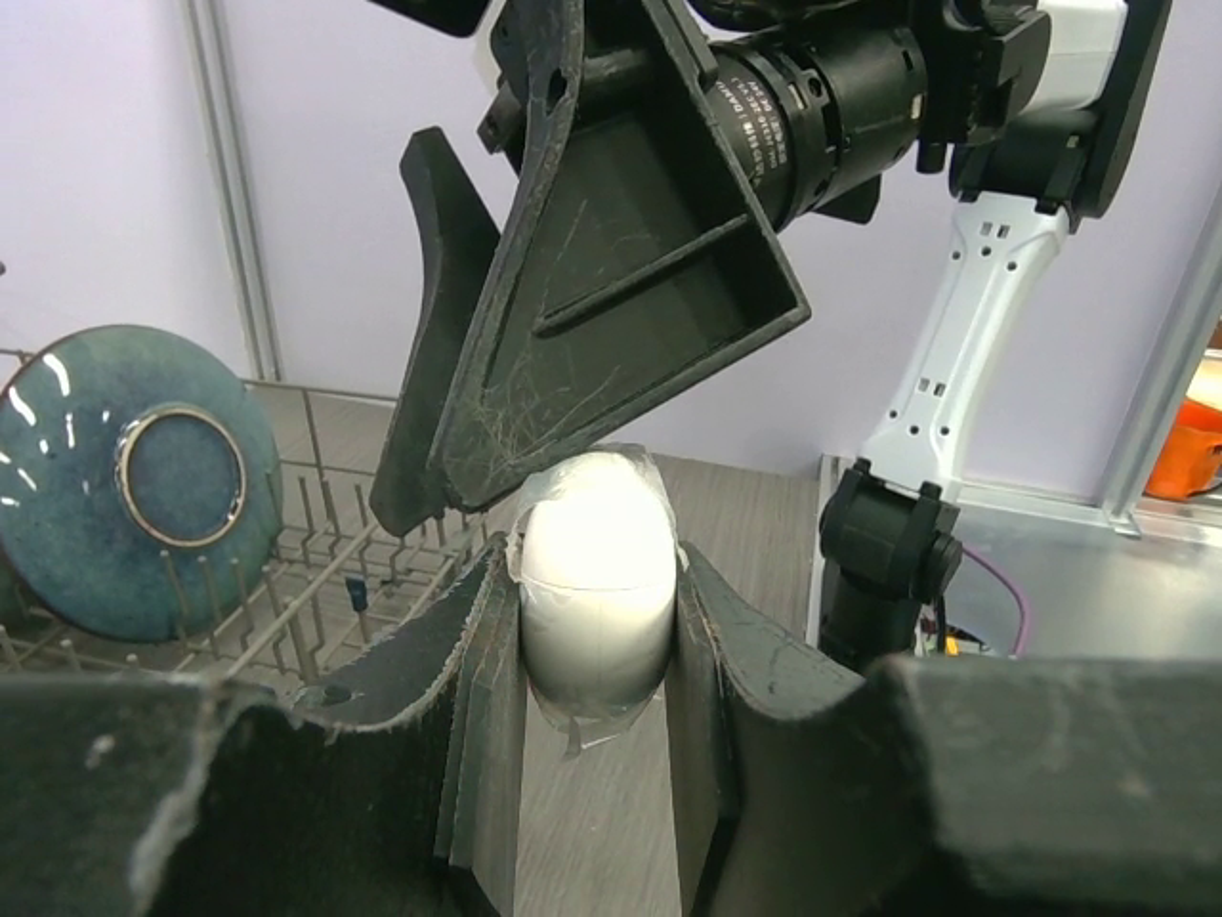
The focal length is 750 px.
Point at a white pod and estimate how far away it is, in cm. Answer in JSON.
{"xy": [596, 574], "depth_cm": 10.7}
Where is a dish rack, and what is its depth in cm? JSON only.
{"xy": [346, 597], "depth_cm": 59.3}
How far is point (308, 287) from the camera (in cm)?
89.1
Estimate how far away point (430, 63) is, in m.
0.739
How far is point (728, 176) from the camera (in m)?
0.144
